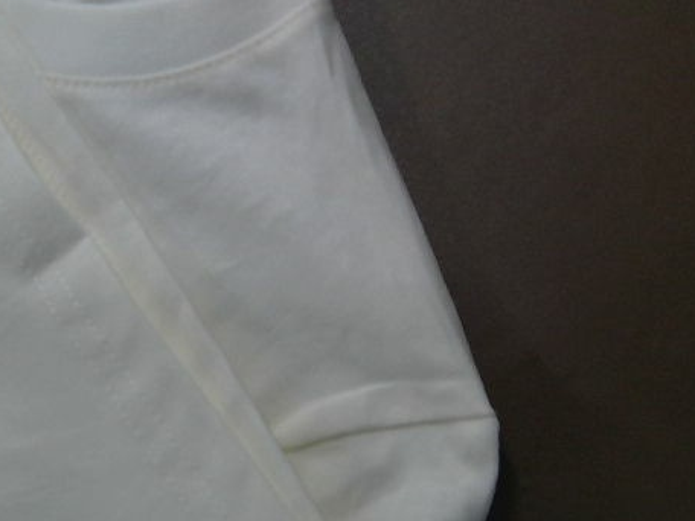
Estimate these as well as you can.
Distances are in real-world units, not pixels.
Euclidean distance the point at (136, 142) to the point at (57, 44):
37 mm
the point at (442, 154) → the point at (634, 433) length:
84 mm
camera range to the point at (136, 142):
186 mm
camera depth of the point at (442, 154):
186 mm
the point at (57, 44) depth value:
191 mm
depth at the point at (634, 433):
175 mm
